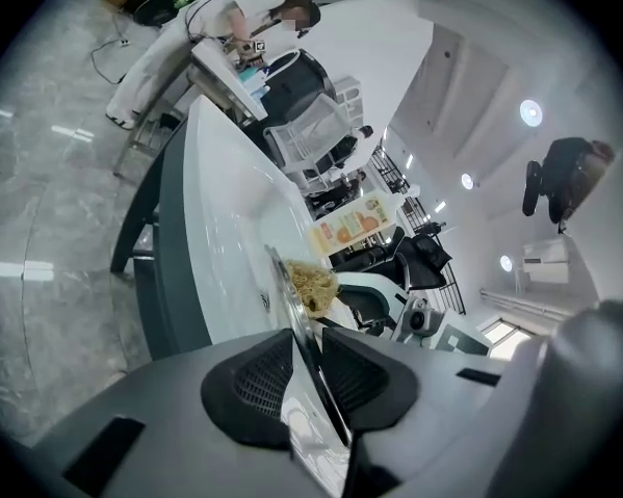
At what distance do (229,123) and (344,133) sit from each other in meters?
0.87

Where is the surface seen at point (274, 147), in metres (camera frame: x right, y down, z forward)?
(-0.254, -0.706, 0.964)

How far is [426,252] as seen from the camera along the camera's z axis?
997 mm

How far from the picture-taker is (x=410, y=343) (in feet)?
0.40

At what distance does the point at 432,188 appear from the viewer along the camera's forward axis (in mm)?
4792

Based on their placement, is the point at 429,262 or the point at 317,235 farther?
the point at 429,262

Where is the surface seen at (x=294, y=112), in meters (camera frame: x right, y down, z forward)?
(-0.128, -1.114, 1.051)

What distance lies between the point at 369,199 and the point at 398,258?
1.124 ft

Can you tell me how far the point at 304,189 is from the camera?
3.672ft

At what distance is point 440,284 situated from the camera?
0.83 metres

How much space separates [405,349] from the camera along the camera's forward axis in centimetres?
6.7

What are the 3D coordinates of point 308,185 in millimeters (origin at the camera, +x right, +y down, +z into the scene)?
(-21, -461, 1099)

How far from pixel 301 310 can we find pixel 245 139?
0.37 metres

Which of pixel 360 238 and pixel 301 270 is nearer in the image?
pixel 301 270

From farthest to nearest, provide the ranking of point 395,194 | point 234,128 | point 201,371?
point 395,194, point 234,128, point 201,371

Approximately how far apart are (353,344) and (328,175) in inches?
47.14

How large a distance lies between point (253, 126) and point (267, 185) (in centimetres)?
110.5

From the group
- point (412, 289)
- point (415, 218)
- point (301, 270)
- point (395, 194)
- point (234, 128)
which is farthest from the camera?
point (415, 218)

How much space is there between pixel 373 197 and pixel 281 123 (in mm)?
1221

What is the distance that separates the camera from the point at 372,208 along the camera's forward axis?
1.177ft

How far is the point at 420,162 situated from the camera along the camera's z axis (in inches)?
185.75

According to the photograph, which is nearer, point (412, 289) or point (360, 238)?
point (360, 238)

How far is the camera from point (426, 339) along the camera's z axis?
11.3cm
